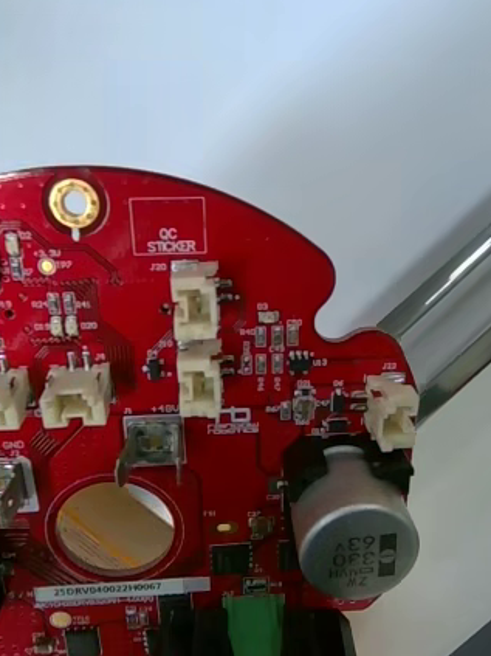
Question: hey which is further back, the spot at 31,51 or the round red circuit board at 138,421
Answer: the spot at 31,51

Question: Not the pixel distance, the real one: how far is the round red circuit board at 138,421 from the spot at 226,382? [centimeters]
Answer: 1.6 cm

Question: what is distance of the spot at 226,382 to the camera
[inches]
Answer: 3.9 in

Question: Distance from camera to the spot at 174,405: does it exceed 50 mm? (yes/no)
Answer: yes

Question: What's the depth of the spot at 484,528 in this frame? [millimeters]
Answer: 269 mm

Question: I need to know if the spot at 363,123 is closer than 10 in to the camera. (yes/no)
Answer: yes

